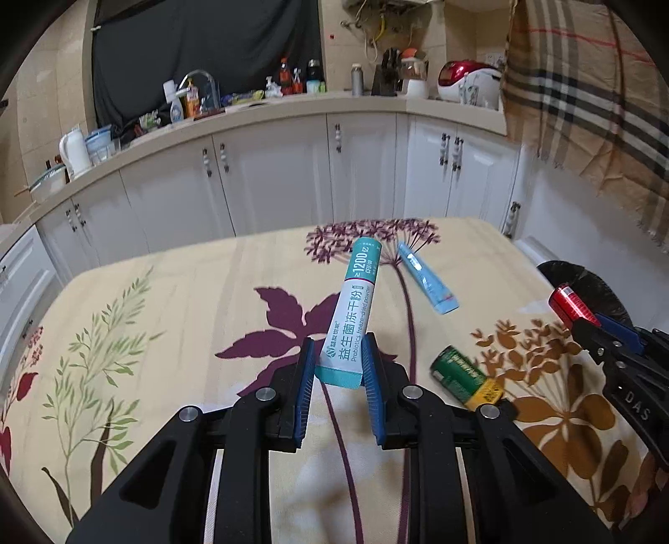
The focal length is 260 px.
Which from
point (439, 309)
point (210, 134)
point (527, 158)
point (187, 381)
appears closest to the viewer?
point (187, 381)

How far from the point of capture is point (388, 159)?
3.304 ft

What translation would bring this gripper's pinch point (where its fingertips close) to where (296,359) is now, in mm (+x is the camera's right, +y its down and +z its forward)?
(-31, 24, 53)

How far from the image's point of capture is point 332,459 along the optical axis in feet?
0.415

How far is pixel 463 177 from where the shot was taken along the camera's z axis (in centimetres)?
71.9

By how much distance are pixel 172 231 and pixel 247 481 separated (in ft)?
3.781

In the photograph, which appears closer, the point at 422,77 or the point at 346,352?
the point at 346,352

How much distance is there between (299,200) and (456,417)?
1.058 metres

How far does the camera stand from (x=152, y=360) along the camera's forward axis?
178 mm

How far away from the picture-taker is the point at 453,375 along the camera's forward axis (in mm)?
144

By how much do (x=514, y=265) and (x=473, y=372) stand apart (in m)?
0.178

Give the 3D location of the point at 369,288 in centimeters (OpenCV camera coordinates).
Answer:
(1.7, 0.4, 14.1)

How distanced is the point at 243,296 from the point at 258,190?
0.838m

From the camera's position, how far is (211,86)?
0.938 m

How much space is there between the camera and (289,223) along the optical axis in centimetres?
109.1

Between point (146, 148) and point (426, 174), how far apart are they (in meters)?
1.107

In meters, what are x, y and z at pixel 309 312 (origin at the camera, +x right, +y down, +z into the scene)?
(-0.025, 0.027, 0.220)

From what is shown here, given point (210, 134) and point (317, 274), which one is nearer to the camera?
point (317, 274)

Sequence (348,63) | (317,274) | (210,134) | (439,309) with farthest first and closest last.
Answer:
(348,63)
(210,134)
(317,274)
(439,309)

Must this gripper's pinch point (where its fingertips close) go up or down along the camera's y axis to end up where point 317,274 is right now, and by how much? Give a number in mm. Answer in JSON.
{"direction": "up", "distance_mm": 41}

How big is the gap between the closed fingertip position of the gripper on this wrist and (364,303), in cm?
2.7

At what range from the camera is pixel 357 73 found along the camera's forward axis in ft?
3.526

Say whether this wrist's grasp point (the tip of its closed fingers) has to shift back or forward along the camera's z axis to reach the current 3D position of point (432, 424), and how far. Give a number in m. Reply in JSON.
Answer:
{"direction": "back", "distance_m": 0.071}

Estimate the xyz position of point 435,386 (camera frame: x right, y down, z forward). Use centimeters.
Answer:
(6.8, 7.3, 15.8)

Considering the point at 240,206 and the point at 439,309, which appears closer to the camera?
the point at 439,309

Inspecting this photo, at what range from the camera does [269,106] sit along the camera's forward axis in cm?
73.5

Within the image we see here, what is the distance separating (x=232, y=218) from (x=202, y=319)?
2.905 feet
